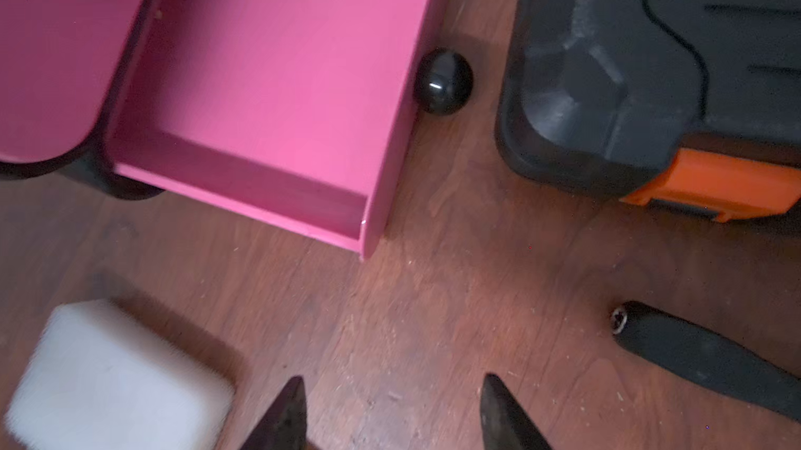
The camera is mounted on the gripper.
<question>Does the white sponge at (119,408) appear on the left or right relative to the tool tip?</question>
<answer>left</answer>
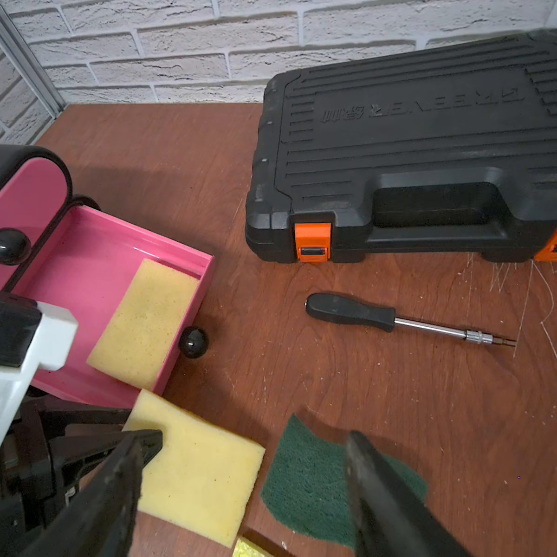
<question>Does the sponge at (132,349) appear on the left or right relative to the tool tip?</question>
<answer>left</answer>
